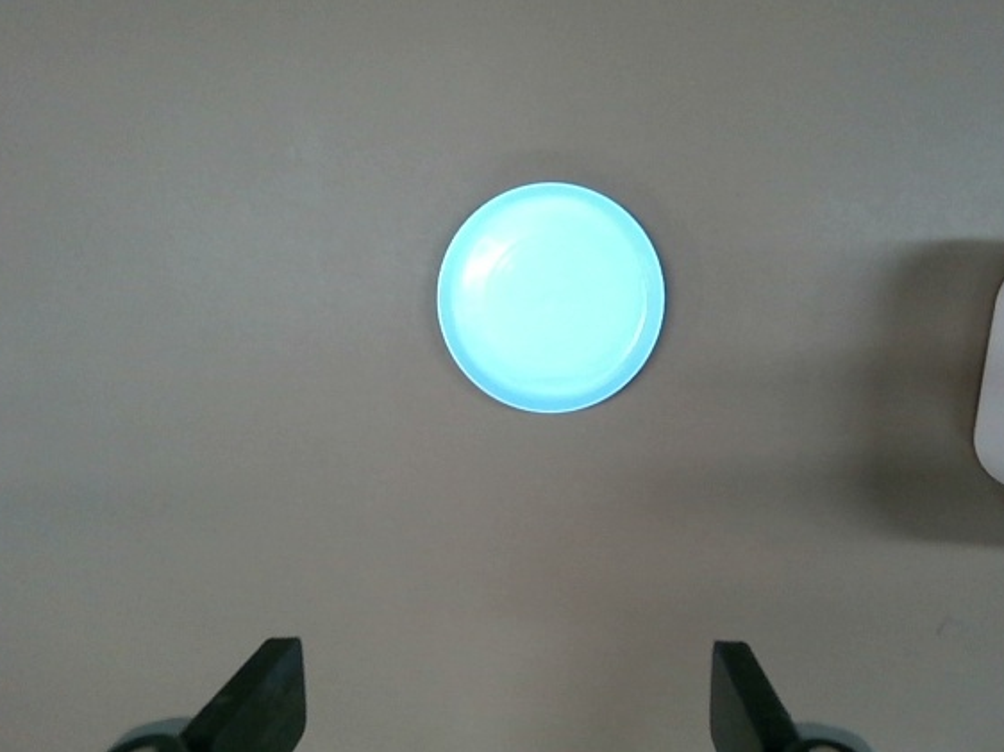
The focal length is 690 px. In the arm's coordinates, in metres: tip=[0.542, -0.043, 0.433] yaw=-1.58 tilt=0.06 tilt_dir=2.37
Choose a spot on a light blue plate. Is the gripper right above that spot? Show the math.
Light blue plate: pixel (551, 284)
Going straight down, the gripper lands at: (559, 425)
Error right in the image: about -0.004 m
Error up in the image: about 0.118 m
Image right, in the arm's axes = (cos(yaw), sin(yaw)) = (cos(-1.58), sin(-1.58)) = (-0.009, -1.000)
Image up, in the arm's axes = (-sin(yaw), cos(yaw)) = (1.000, -0.009)
Move = error right * image right + error up * image up = -0.004 * (-0.009, -1.000) + 0.118 * (1.000, -0.009) = (0.118, 0.003) m
Target = tip + move = (0.542, -0.043) + (0.118, 0.003) = (0.660, -0.040) m
Distance to move = sqrt(0.118^2 + 0.003^2) = 0.118 m
Lined up (within 0.02 m)? 0.118 >= 0.02, so no
